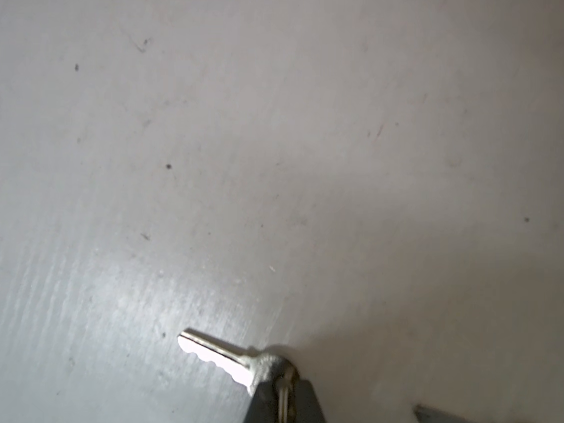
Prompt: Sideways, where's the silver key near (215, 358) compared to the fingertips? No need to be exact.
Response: 2 centimeters to the left.

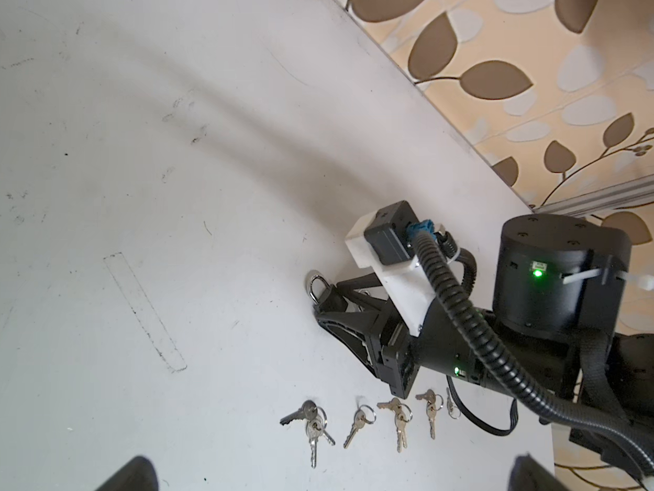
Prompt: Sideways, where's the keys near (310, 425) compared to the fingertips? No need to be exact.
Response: 2 centimeters to the left.

